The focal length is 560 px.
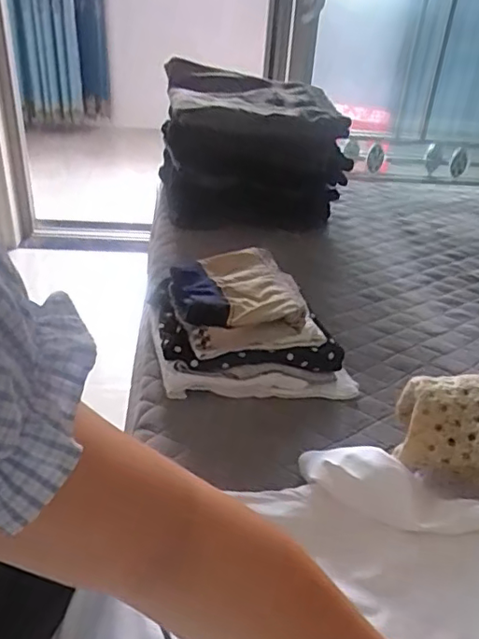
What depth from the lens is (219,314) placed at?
709mm

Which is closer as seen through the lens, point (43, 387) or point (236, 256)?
point (43, 387)

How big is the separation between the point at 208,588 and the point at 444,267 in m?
0.965

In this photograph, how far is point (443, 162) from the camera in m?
2.264

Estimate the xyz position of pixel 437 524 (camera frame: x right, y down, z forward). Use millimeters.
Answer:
(181, 188, 509)

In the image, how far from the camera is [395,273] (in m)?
1.061

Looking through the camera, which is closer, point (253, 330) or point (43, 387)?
point (43, 387)

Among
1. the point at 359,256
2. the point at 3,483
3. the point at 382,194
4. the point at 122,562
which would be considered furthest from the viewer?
the point at 382,194

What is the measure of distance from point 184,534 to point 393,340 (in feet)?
2.159

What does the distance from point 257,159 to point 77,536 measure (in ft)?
3.065

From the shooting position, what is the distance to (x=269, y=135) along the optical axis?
3.624ft

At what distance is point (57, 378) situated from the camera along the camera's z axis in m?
0.235

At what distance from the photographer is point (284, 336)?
0.722m

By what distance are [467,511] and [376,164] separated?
7.186 feet

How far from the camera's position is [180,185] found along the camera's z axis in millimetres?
1144

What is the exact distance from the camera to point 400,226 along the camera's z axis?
1.274 meters

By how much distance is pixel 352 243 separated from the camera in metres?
1.156

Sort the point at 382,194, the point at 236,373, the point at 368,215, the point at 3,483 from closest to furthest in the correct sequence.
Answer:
the point at 3,483, the point at 236,373, the point at 368,215, the point at 382,194

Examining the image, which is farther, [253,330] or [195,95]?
[195,95]

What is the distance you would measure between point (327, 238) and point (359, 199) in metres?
0.292

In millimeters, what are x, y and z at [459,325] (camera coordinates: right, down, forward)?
(369, 9, 938)

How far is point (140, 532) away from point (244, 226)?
885mm

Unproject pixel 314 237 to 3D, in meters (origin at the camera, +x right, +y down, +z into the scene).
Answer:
(0.159, -0.175, 1.205)
